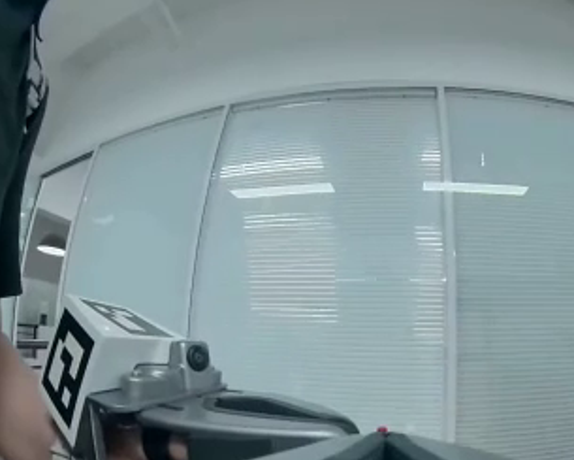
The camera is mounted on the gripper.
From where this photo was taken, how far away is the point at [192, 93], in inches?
Its depth is about 73.7 in.
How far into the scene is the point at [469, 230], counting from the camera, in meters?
Roughly 0.974 m from the viewpoint.
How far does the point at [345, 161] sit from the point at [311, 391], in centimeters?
Looks like 99.0 cm.
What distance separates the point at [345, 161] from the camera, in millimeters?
The camera is 1287 mm from the point at [345, 161].
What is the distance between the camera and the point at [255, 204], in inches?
About 53.9 in from the camera.
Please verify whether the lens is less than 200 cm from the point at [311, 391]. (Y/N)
Y
